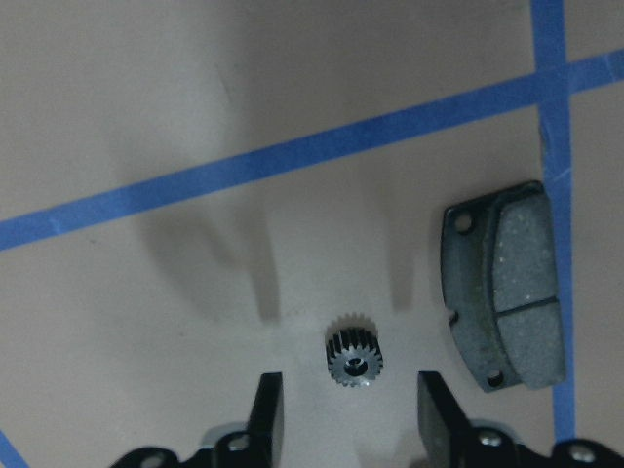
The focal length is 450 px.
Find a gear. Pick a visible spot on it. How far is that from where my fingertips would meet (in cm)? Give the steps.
Where the fingertips would meet: pixel (349, 397), depth ≈ 16.0 cm
Gear: pixel (354, 353), depth ≈ 17.5 cm
Forward = object depth − fingertip depth = 17.5 − 16.0 = 1.5 cm
Right of the fingertips ≈ 0.3 cm
Down from the fingertips ≈ -1.2 cm
Distance = √(forward² + right² + down²) = √(1.5² + 0.3² + (-1.2)²) = 1.9 cm
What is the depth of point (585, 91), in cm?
14.7
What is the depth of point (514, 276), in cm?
16.2
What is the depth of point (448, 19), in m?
0.14
